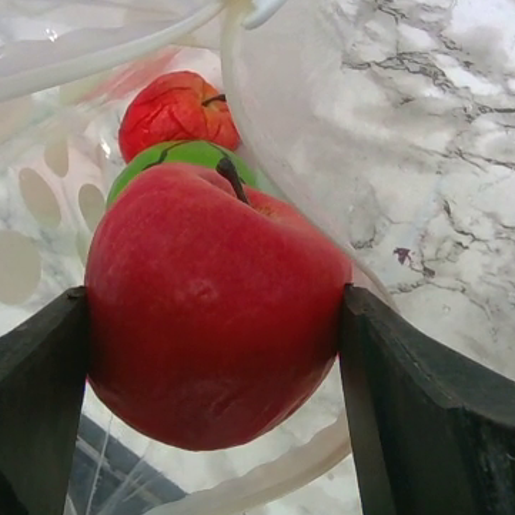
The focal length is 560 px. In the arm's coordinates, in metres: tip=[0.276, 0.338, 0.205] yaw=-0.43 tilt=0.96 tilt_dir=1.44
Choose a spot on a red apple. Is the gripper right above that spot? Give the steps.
Red apple: at (216, 286)
Going straight down, the gripper lands at: (224, 302)
Offset right in the image ≈ 0.011 m
Offset up in the image ≈ 0.007 m
Image right, in the arm's axes = (cos(yaw), sin(yaw)) = (cos(-0.43), sin(-0.43)) = (0.909, -0.417)
Image up, in the arm's axes = (-sin(yaw), cos(yaw)) = (0.417, 0.909)
Move = offset right * image right + offset up * image up = 0.011 * (0.909, -0.417) + 0.007 * (0.417, 0.909) = (0.013, 0.002) m
Goal = tip + move = (0.276, 0.338) + (0.013, 0.002) = (0.289, 0.340) m
Distance to move = sqrt(0.013^2 + 0.002^2) = 0.013 m
Lined up (within 0.02 m)? 0.013 < 0.02, so yes
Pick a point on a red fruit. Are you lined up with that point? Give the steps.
Red fruit: at (177, 107)
Going straight down, the gripper lands at: (224, 302)
Offset right in the image ≈ -0.080 m
Offset up in the image ≈ 0.088 m
Image right, in the arm's axes = (cos(yaw), sin(yaw)) = (cos(-0.43), sin(-0.43)) = (0.909, -0.417)
Image up, in the arm's axes = (-sin(yaw), cos(yaw)) = (0.417, 0.909)
Move = offset right * image right + offset up * image up = -0.080 * (0.909, -0.417) + 0.088 * (0.417, 0.909) = (-0.036, 0.113) m
Goal = tip + move = (0.276, 0.338) + (-0.036, 0.113) = (0.240, 0.451) m
Distance to move = sqrt((-0.036)^2 + 0.113^2) = 0.119 m
Lined up (within 0.02 m)? 0.119 >= 0.02, so no
